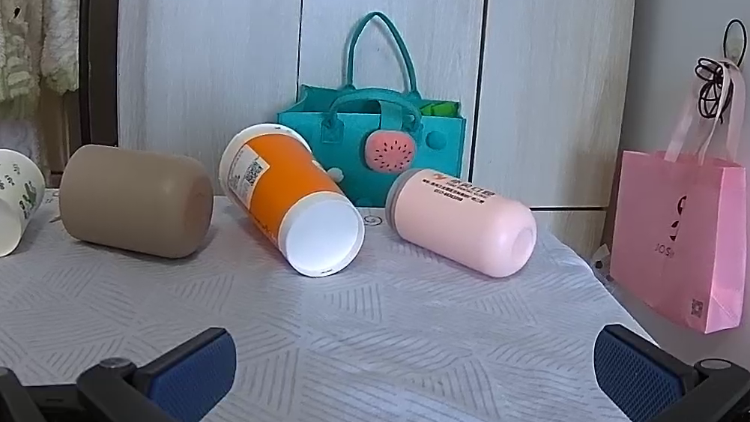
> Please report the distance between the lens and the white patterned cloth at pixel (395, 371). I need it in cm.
28.1 cm
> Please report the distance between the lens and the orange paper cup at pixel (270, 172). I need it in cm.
39.9 cm
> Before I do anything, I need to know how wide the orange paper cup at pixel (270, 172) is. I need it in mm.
61 mm
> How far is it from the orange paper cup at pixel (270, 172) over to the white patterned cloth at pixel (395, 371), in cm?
18.7 cm
